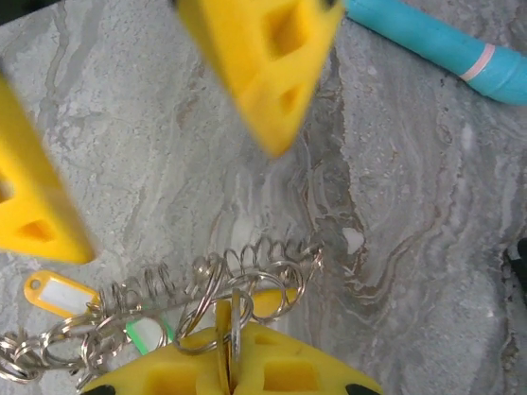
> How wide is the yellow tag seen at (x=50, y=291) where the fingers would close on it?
0.9 inches
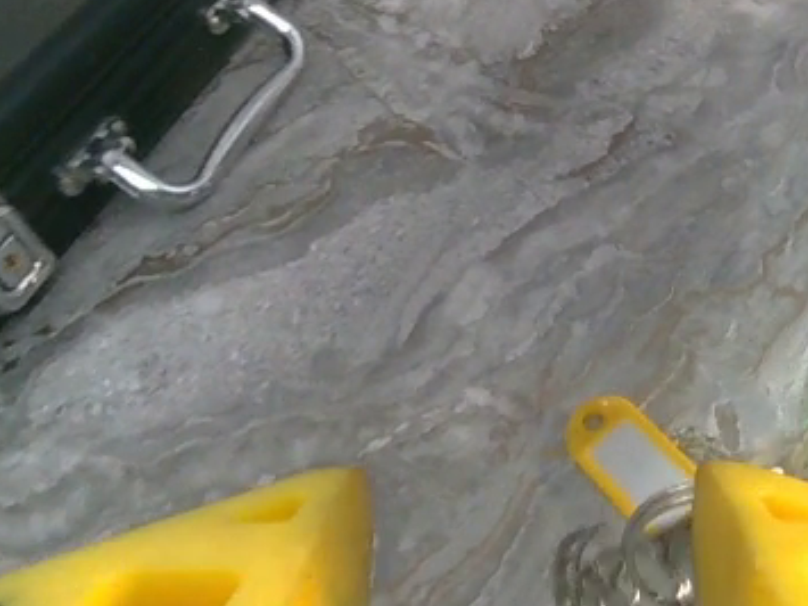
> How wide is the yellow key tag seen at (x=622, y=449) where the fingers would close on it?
0.9 inches
